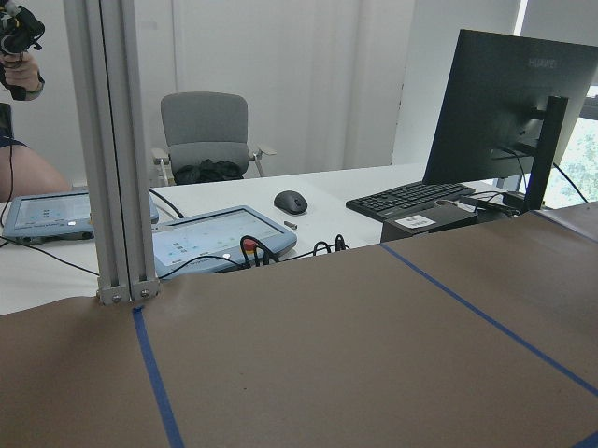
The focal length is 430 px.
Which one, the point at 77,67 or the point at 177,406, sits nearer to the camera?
the point at 177,406

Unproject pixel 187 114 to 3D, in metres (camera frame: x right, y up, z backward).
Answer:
(-0.543, 0.544, -2.112)

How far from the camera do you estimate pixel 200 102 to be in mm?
2127

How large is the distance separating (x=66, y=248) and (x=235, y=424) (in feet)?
2.04

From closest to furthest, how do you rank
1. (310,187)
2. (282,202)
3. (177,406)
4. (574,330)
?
(177,406) → (574,330) → (282,202) → (310,187)

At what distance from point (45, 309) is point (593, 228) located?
0.95m

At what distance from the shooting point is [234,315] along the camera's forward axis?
1.706 feet

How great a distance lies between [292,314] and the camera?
0.53 metres

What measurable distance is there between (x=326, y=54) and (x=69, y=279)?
2168mm

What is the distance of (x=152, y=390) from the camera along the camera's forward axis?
1.333 feet

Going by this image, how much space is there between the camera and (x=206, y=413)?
0.39m

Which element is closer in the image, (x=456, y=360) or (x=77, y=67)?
(x=77, y=67)

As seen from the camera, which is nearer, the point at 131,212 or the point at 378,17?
the point at 131,212

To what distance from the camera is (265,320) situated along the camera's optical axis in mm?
517

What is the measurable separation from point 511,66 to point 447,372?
2.370 feet

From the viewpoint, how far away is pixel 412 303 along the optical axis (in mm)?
570

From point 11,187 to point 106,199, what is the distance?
813mm

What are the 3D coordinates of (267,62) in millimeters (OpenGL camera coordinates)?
(-179, 941, -2489)

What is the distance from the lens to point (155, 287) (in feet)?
1.75

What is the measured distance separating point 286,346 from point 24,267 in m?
0.56

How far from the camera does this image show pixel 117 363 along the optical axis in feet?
1.43

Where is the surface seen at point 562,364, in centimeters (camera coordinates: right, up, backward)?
(29.2, -15.4, -47.8)

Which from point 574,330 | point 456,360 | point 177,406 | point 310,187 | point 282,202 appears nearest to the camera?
point 177,406
